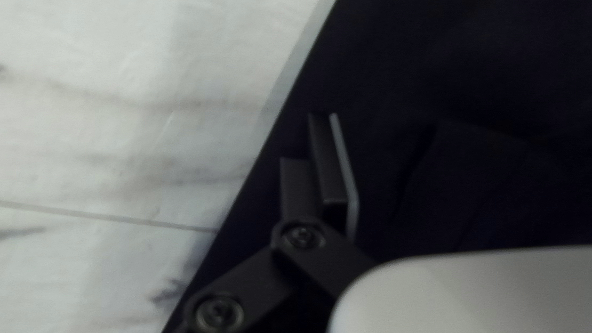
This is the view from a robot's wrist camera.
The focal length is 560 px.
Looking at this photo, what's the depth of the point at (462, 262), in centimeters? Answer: The camera is 8.0 centimeters from the point at (462, 262).
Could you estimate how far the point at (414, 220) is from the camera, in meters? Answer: I'd estimate 0.196 meters.
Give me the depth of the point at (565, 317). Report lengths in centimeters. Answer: I'd estimate 7.2 centimeters.
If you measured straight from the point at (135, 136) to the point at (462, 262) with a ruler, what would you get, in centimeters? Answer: Roughly 10.5 centimeters in a straight line.
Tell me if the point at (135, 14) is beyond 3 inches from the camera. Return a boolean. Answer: true
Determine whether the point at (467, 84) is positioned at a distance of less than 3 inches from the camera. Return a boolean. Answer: false
